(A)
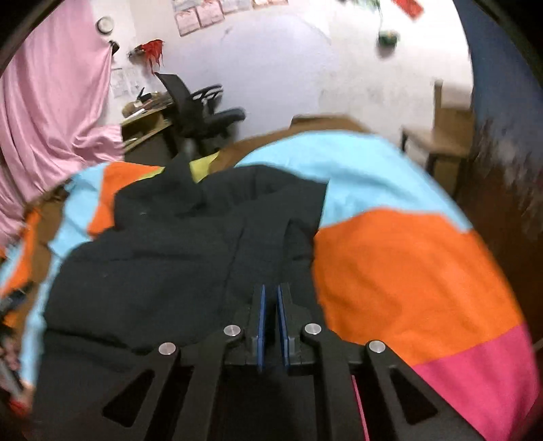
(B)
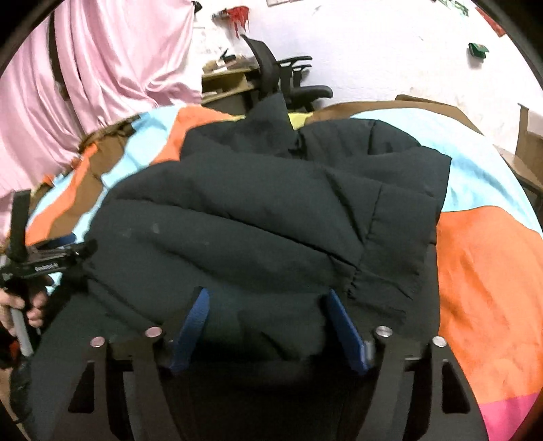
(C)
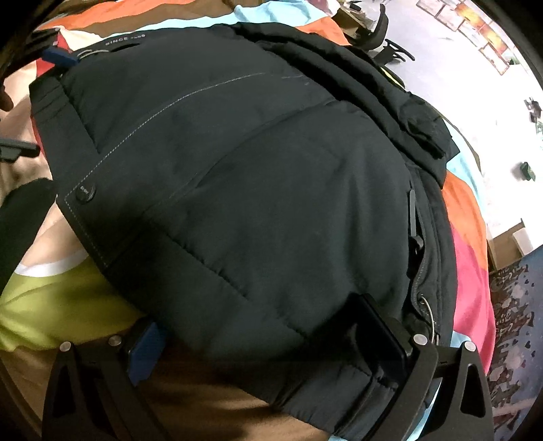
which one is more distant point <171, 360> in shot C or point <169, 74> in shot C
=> Point <169, 74> in shot C.
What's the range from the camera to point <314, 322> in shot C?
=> 10.0cm.
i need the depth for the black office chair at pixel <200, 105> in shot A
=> 106.7cm.
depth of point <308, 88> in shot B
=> 110.3cm.
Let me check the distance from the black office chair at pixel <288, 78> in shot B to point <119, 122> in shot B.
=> 96.7cm.
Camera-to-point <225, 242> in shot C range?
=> 10.0cm.
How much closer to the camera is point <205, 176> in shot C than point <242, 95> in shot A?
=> 136.9cm.
